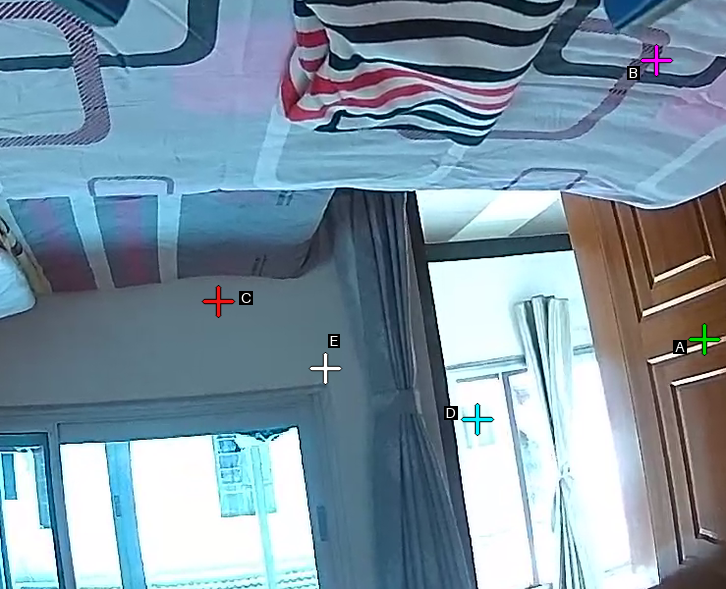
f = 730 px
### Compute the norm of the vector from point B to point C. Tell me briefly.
Approximately 1.77m.

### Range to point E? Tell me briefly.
Looks like 2.30m.

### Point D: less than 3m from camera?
No

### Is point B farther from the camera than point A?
No

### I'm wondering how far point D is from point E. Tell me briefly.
That's roughly 1.76m.

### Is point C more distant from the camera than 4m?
No

